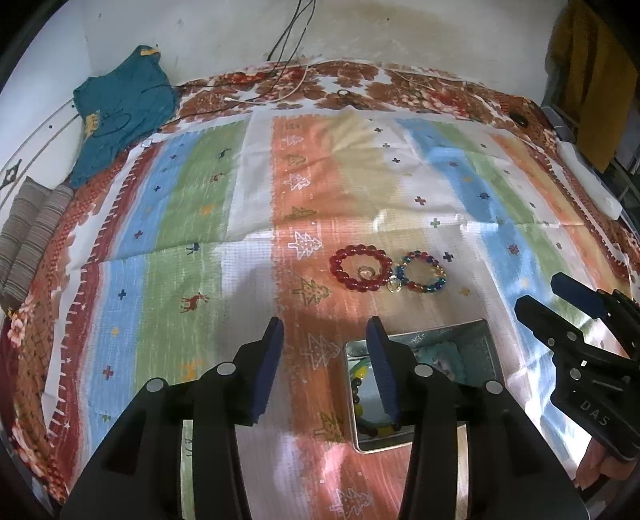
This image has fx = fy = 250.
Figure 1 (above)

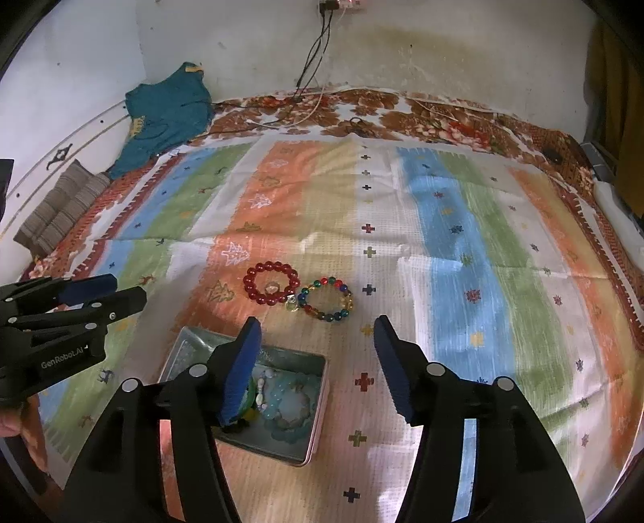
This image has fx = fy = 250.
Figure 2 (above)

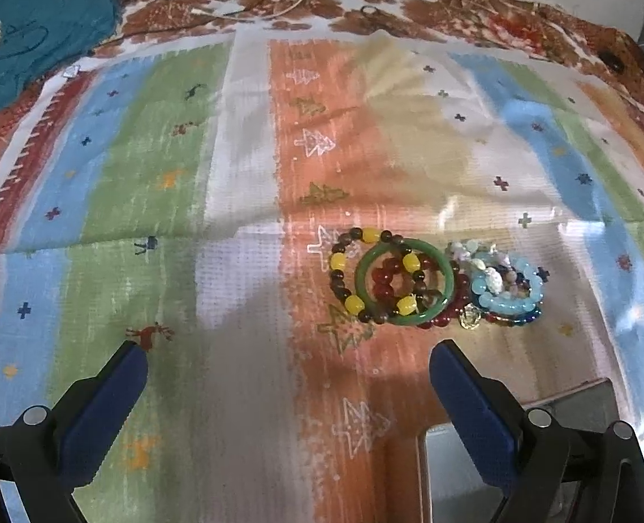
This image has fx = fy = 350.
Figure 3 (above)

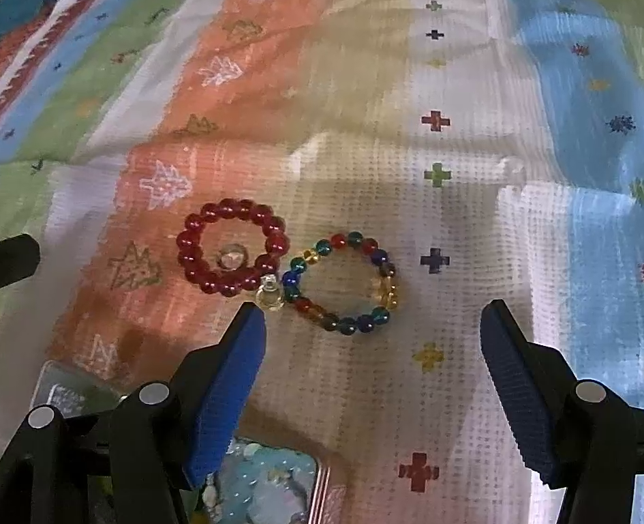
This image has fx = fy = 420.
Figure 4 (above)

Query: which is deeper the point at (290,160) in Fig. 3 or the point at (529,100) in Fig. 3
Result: The point at (529,100) in Fig. 3 is the farther one.
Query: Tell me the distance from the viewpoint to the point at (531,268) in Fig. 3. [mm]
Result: It's roughly 263 mm from the lens.
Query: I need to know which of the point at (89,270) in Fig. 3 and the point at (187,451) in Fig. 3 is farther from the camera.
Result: The point at (89,270) in Fig. 3.
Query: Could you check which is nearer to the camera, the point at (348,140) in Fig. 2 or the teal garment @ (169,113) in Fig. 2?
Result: The point at (348,140) in Fig. 2 is closest.
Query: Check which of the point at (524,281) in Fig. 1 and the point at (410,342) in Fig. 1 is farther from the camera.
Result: The more distant is the point at (524,281) in Fig. 1.
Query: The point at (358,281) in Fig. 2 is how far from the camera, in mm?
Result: The point at (358,281) in Fig. 2 sits about 306 mm away.
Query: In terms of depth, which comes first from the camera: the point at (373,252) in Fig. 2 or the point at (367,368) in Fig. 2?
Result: Looks like the point at (367,368) in Fig. 2.
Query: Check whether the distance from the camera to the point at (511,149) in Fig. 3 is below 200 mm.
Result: no
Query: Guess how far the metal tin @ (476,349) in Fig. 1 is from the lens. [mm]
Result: About 199 mm from the camera.
